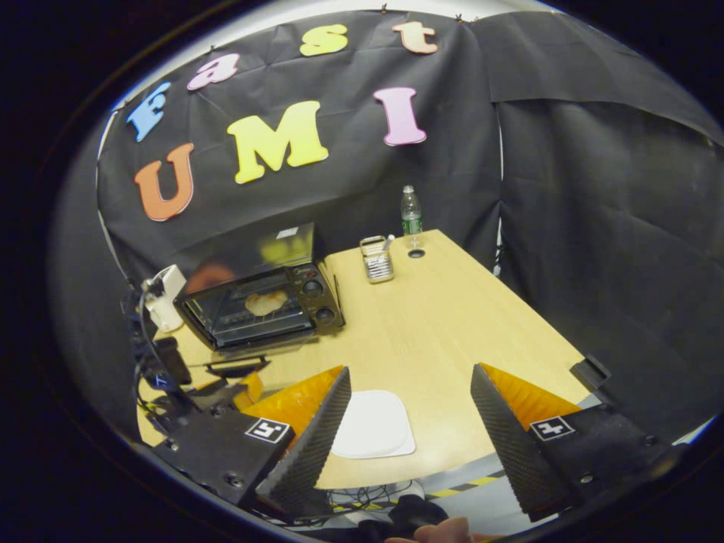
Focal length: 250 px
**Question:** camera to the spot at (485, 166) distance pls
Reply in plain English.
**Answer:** The spot at (485, 166) sits about 90.0 cm away.

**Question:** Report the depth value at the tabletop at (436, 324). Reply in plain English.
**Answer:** 46.9 cm from the camera.

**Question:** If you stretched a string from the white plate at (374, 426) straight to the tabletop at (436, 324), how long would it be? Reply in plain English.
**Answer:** 26.5 cm

